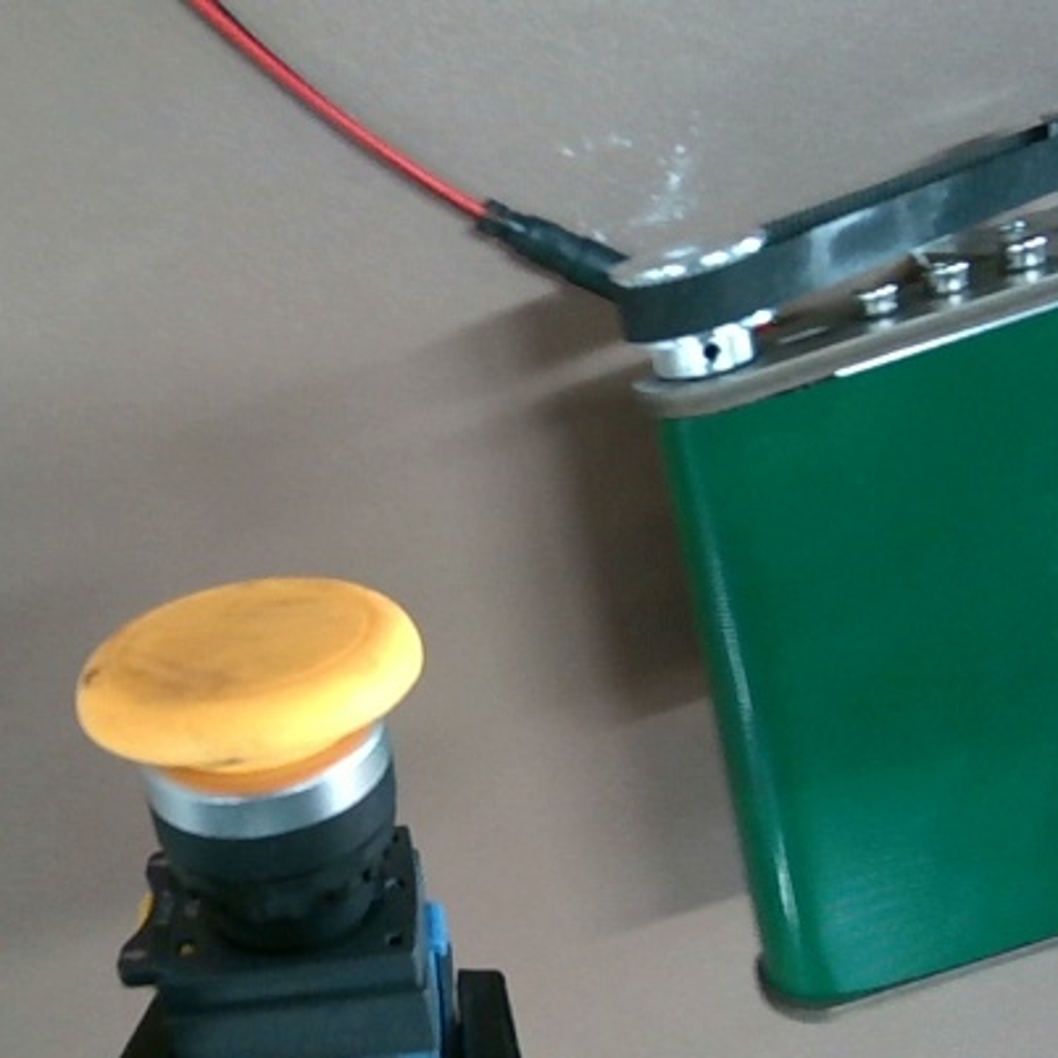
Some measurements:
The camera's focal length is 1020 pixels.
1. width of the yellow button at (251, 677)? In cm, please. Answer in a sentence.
The width across the yellow button at (251, 677) works out to 3.7 cm.
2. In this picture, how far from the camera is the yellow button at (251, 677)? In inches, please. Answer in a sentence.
The camera sees the yellow button at (251, 677) at a depth of 4.2 in.
